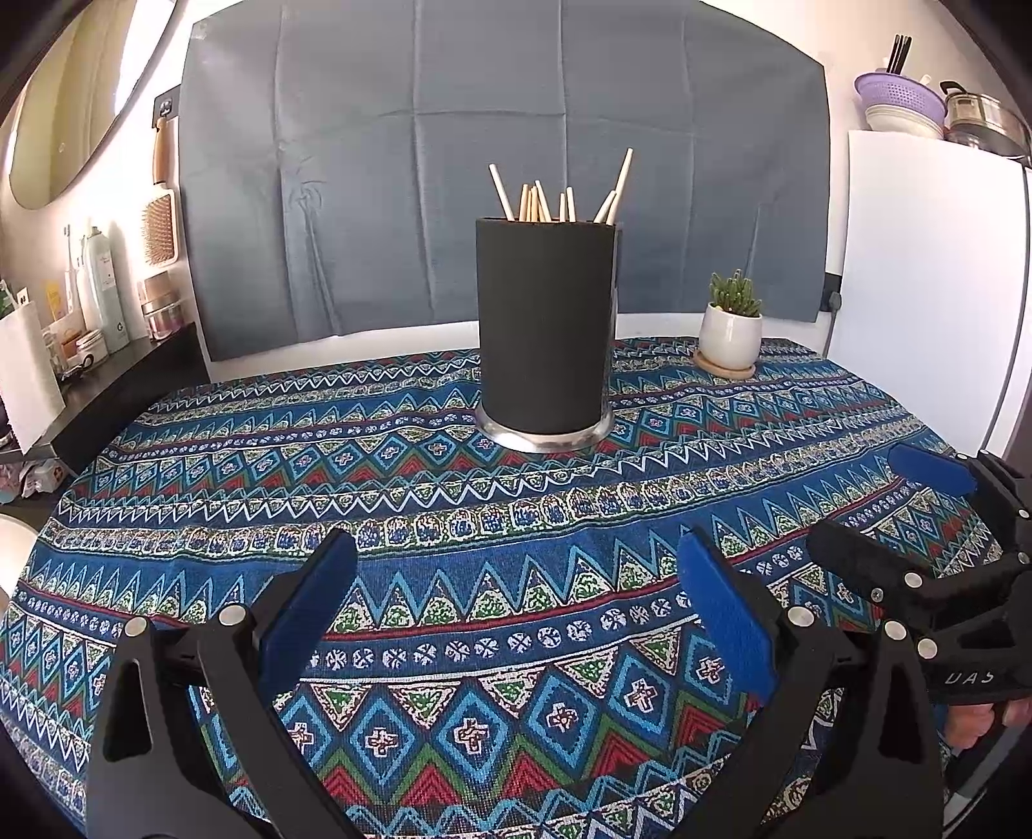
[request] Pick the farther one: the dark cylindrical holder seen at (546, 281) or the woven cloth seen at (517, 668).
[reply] the dark cylindrical holder
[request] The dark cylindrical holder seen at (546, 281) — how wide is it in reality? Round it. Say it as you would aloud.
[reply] ten centimetres
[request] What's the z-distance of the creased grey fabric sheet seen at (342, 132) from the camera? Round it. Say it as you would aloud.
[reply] thirty-nine centimetres
